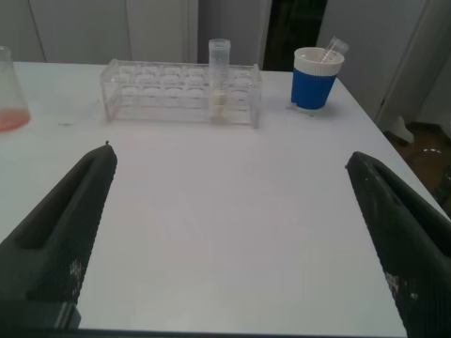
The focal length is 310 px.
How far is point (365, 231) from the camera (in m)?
0.323
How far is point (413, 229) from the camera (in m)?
0.085
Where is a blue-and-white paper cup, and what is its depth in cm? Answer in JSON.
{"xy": [314, 75], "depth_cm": 47.6}
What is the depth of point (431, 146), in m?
1.711
